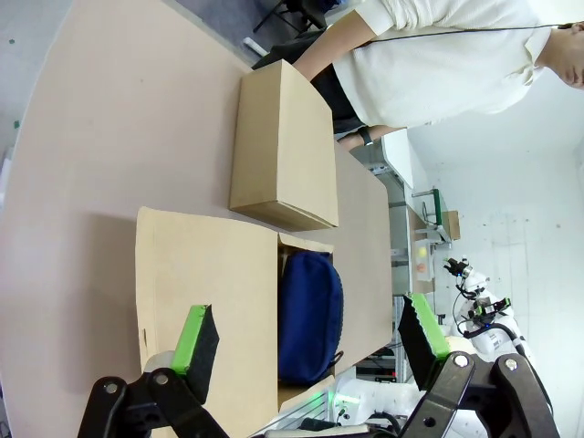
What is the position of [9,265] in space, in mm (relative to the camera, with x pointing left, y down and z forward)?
(253, 38, 217)

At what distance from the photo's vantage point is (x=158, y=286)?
10.78 inches

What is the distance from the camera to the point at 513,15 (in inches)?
19.87

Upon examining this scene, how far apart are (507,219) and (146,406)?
363.7 cm

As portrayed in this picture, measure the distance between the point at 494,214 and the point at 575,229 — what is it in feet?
3.131

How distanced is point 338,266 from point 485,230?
293.9 cm

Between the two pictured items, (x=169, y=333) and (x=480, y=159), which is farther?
(x=480, y=159)

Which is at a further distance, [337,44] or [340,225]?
[340,225]

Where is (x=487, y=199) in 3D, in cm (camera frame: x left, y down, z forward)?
(-206.7, -25.7, 307.0)

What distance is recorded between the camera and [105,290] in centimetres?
30.4

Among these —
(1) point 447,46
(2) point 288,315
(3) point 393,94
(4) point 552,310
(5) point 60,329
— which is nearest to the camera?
(5) point 60,329

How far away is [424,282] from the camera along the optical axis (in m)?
2.122

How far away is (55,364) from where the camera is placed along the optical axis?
0.786 feet

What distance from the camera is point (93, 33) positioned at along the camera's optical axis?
0.294 metres

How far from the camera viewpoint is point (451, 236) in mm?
2507

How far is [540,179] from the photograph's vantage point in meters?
2.764

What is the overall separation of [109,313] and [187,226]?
0.129 metres

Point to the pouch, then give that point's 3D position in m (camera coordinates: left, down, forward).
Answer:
[308, 315], at (-0.026, 0.143, 0.503)
